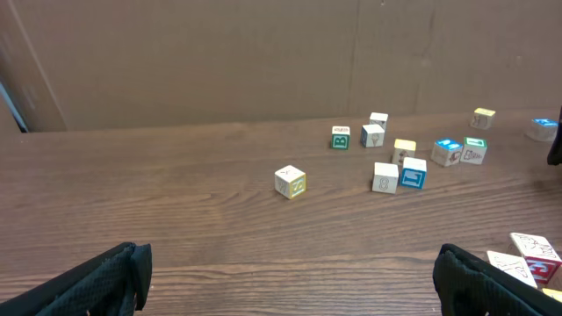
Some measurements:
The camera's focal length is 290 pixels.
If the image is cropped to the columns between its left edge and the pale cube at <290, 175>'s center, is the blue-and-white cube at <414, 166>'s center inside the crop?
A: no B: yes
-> A
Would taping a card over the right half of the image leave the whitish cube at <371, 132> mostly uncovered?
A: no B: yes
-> A
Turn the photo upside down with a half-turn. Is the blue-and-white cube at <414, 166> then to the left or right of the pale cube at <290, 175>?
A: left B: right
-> A
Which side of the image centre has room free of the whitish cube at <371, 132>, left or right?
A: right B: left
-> B
